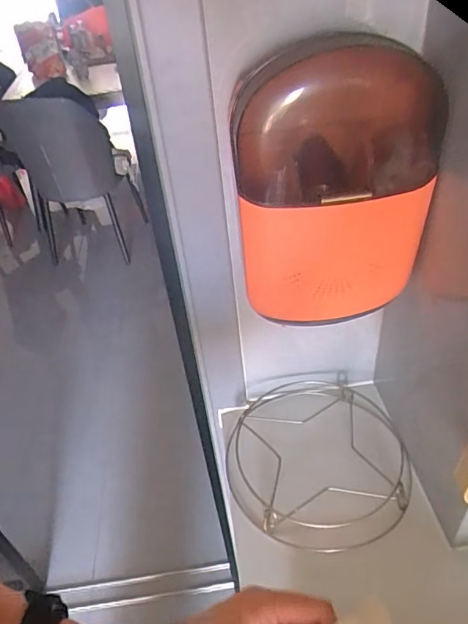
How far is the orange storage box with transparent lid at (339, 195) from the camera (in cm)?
51.5
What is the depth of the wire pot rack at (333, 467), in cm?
68.1
